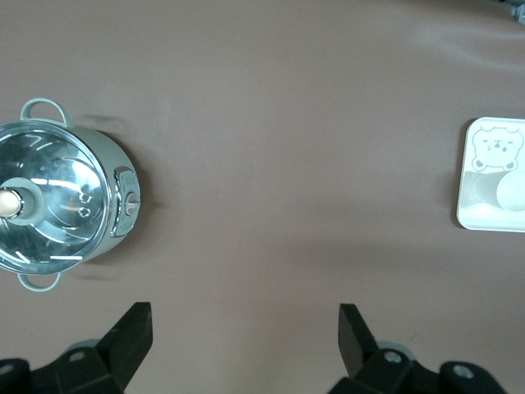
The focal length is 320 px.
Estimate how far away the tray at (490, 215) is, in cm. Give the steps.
Physical size ~ 22.5 cm
Edges: (490, 117), (490, 231)
Size in pixels = 231 - 117 = 114 px
Distance from the camera = focal length * physical size / size in pixels = 320 * 22.5 / 114 = 63.2 cm
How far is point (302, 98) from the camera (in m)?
0.610
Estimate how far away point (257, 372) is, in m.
0.665
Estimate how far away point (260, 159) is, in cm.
62.1
